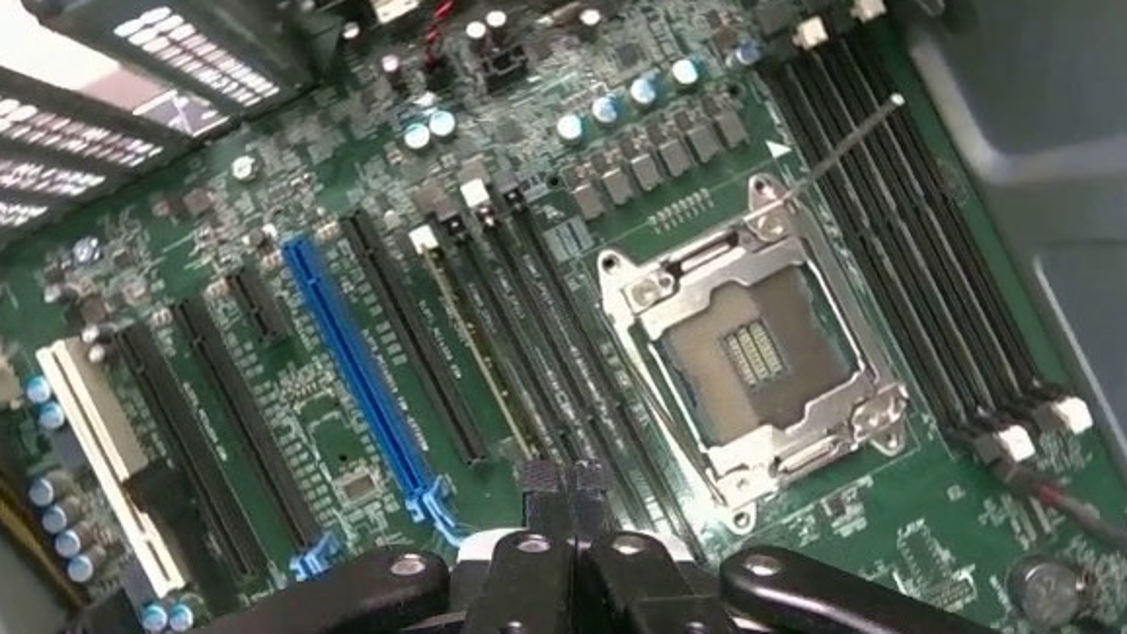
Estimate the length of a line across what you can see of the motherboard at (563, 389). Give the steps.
True size ≈ 30.8 cm
Opposite edges: (134, 601), (971, 190)
Size in pixels = √((971 − 134)² + (601 − 190)²) = 932 px
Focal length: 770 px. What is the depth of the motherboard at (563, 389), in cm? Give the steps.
Distance = focal length × true size ÷ size in pixels = 770 × 30.8 ÷ 932 = 25.4 cm
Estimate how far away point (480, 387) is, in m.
0.253
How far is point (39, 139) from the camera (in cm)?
19.2
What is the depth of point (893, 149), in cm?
25.2
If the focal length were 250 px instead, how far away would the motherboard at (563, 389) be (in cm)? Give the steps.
Distance = focal length × true size ÷ size in pixels = 250 × 30.8 ÷ 932 = 8.3 cm
